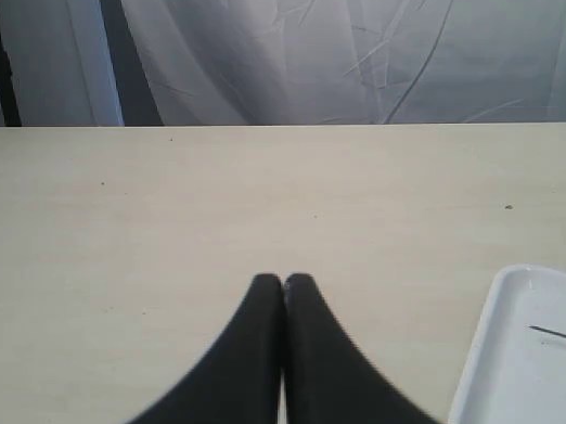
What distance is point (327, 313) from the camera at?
Around 9.8 cm
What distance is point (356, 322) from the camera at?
Around 38.7 cm
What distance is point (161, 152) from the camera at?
Around 63.2 cm
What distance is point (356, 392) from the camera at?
Around 7.5 cm
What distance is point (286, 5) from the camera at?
Around 75.7 cm
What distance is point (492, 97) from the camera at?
Around 79.0 cm
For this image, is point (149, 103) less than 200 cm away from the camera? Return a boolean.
True
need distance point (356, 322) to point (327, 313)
Around 29.8 cm
